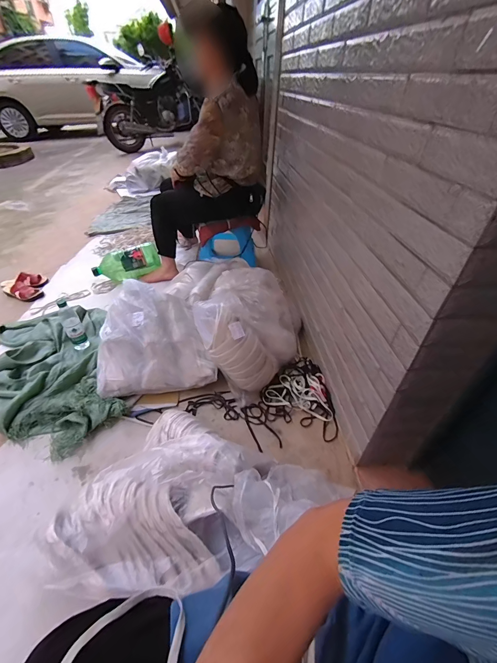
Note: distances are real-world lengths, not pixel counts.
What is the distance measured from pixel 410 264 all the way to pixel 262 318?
550 millimetres

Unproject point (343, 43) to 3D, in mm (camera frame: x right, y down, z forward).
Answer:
(262, -791, 828)

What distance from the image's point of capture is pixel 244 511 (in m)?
0.620

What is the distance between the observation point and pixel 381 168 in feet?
2.209

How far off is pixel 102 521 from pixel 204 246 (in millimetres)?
1319

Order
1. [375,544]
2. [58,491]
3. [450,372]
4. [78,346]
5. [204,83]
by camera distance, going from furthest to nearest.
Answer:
[204,83]
[78,346]
[58,491]
[450,372]
[375,544]

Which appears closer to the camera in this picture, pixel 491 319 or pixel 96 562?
pixel 491 319

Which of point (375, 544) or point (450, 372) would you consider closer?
point (375, 544)

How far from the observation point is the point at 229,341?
956 mm

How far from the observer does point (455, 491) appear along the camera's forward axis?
0.661 ft

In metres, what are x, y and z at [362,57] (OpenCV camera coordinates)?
(0.277, -0.664, 0.730)

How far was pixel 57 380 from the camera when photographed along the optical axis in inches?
41.94

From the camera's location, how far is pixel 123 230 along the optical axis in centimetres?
213.5

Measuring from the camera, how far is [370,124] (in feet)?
2.329

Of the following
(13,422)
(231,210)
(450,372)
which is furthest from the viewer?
(231,210)

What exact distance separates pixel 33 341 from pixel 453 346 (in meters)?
1.386

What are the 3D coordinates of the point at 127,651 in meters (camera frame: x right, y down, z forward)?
(-0.126, 0.332, 0.313)

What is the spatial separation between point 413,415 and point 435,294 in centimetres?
36.4

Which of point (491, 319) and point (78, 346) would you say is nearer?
point (491, 319)

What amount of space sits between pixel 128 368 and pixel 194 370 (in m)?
0.218

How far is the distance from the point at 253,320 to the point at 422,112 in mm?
672

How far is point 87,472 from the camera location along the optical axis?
2.864ft

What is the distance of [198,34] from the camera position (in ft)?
4.644
